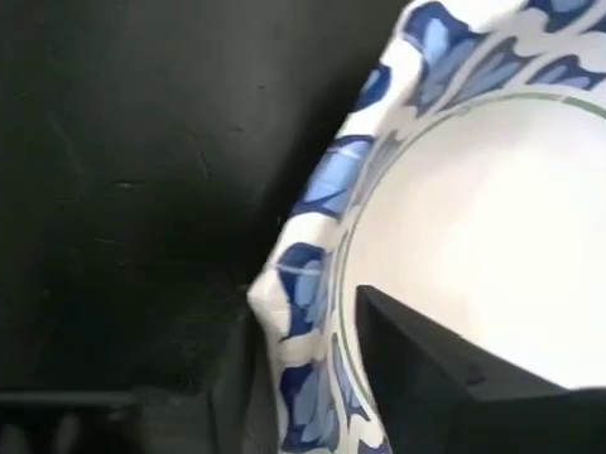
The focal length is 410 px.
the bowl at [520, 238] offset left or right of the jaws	6.7 cm to the right
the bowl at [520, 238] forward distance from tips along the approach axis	2.0 cm
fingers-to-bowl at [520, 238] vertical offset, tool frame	1.0 cm up
